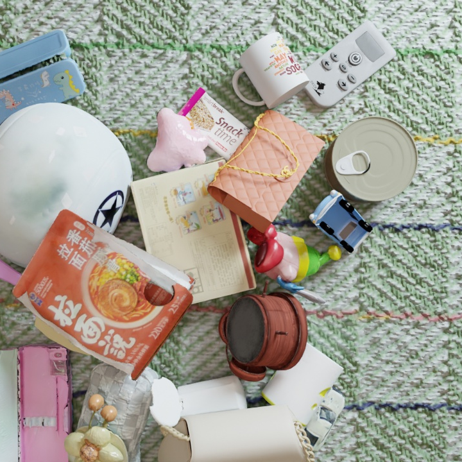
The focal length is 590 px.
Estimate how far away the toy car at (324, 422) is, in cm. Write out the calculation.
Endpoints: (341, 392), (310, 443)
Actual span ≈ 9.3 cm
Span in the image = √((341 − 310)² + (443 − 392)²) = 60 px
Depth = focal length × actual span ÷ span in the image = 590 × 9.3 ÷ 60 = 91.5 cm
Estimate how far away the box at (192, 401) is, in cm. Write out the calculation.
Endpoints: (149, 408), (242, 385)
Actual span ≈ 14.2 cm
Span in the image = √((242 − 149)² + (408 − 385)²) = 96 px
Depth = focal length × actual span ÷ span in the image = 590 × 14.2 ÷ 96 = 87.3 cm
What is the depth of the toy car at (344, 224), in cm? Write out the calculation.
Endpoints: (319, 203), (362, 241)
Actual span ≈ 8.5 cm
Span in the image = √((362 − 319)² + (241 − 203)²) = 57 px
Depth = focal length × actual span ÷ span in the image = 590 × 8.5 ÷ 57 = 88.0 cm
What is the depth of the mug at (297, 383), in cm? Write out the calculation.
Endpoints: (310, 344), (270, 404)
Actual span ≈ 11.1 cm
Span in the image = √((310 − 270)² + (404 − 344)²) = 72 px
Depth = focal length × actual span ÷ span in the image = 590 × 11.1 ÷ 72 = 91.0 cm
